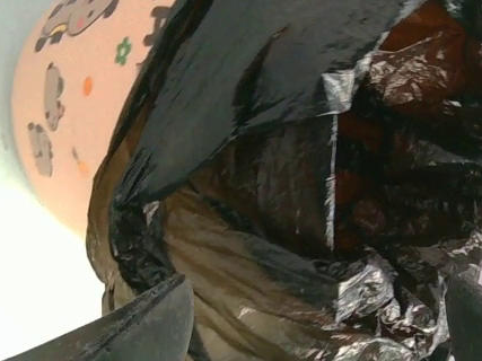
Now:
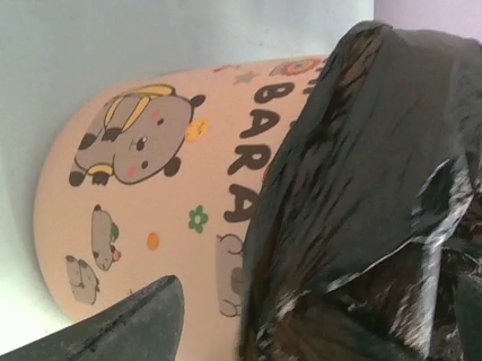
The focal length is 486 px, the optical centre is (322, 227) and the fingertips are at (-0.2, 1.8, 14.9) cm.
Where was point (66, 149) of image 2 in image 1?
[40, 23]
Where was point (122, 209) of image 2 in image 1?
[68, 61]
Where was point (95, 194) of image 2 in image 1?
[50, 53]
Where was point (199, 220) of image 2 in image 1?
[123, 52]
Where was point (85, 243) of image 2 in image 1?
[40, 105]
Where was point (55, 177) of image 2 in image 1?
[27, 49]
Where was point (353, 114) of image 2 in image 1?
out of view
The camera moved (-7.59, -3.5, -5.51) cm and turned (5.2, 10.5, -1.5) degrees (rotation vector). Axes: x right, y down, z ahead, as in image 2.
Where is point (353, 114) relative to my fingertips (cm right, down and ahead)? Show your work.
Match in image 1: out of view, so can't triangulate
Depth ≈ 20.1 cm
Right of the camera = (x - centre x) · depth / focal length = (353 - 322) · 20.1 / 486 = 1.3 cm
Down from the camera = (y - centre y) · depth / focal length = (114 - 227) · 20.1 / 486 = -4.7 cm
Offset = (right, down, depth) - fingertips = (1.3, -4.7, 20.1) - (-0.2, 1.8, 14.9) = (1.5, -6.5, 5.2) cm
If I closed now, would that point be between the fingertips? no
